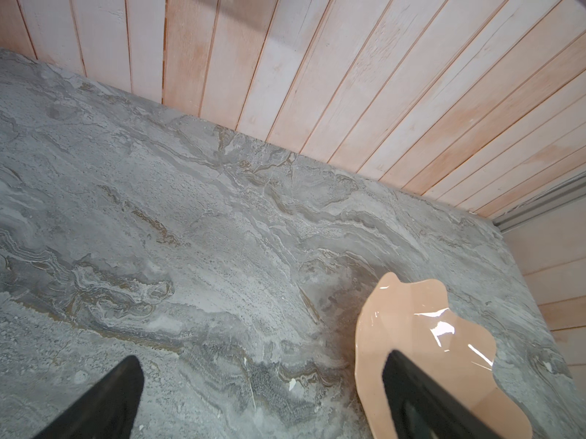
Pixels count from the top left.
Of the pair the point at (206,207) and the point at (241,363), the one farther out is the point at (206,207).
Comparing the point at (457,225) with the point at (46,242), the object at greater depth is the point at (457,225).
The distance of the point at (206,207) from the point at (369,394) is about 308 millimeters.
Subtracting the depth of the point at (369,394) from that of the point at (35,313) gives -103 millimeters.
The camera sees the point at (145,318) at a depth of 246 millimeters.
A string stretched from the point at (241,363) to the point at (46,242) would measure 246 millimeters.
